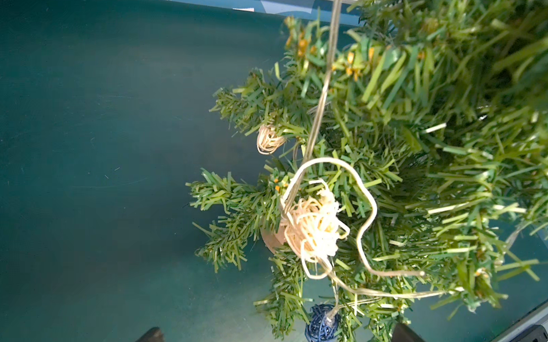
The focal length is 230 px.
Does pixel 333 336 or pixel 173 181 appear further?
pixel 173 181

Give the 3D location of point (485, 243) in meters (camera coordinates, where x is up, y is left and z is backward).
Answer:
(-0.031, -0.096, -0.099)

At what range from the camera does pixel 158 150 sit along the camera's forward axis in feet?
1.07

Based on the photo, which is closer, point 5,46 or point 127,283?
point 127,283

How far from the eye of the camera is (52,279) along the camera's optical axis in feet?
0.77

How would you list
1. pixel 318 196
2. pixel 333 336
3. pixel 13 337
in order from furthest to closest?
pixel 13 337 → pixel 333 336 → pixel 318 196

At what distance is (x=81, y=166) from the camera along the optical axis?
29.0 centimetres

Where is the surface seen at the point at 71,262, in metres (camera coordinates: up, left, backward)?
(-0.095, 0.224, -0.246)

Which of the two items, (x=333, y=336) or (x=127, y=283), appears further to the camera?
(x=127, y=283)

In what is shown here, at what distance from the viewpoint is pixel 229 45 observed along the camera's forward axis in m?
0.45

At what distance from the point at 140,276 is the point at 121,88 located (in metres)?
0.25

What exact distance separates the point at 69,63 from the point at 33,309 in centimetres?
30.0

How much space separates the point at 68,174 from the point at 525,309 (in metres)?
0.79

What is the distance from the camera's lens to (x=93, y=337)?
22.4cm

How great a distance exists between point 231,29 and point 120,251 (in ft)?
1.34

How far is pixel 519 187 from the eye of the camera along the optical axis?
92 millimetres

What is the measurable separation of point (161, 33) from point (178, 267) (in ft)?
1.19

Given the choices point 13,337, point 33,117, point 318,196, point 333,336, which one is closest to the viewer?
point 318,196

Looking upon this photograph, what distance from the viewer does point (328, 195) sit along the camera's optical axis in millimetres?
109

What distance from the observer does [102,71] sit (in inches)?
13.92

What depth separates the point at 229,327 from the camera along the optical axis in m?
0.26

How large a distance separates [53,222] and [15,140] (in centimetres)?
10.8

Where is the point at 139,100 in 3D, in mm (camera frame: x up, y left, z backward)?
(95, 197, -352)
